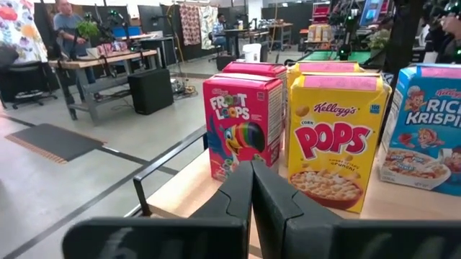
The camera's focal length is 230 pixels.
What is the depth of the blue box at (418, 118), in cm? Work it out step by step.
Physical size ≈ 13.1 cm
Edges: (418, 64), (418, 188)
Size in the image = 188 - 64 = 124 px
Depth = focal length × physical size / size in the image = 230 × 13.1 / 124 = 24.3 cm
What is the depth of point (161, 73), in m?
3.548
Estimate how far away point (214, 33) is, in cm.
554.2
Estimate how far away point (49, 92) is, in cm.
457.7
